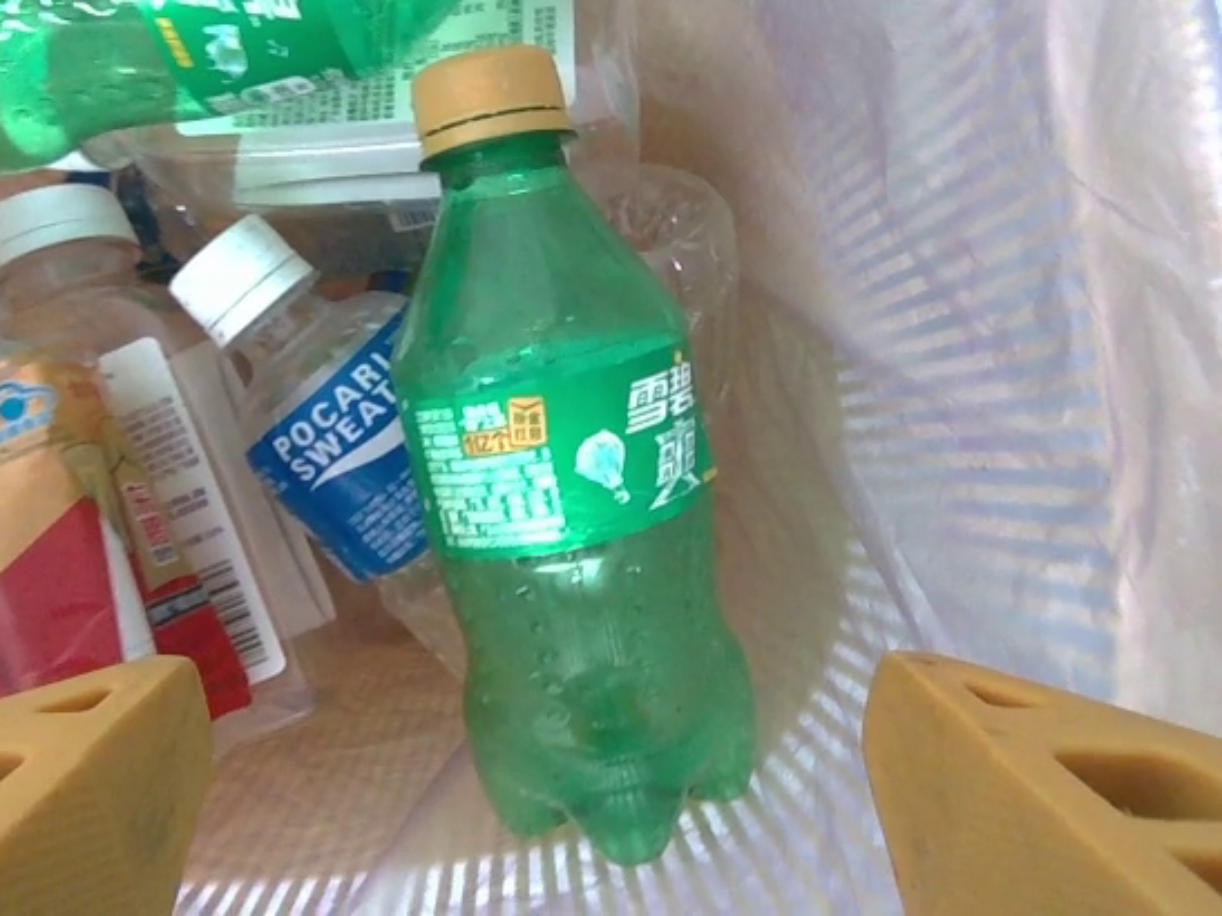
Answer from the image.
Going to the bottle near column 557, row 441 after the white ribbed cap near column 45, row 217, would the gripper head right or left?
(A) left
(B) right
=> B
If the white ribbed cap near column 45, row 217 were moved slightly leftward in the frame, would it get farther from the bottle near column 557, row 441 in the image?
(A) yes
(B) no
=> A
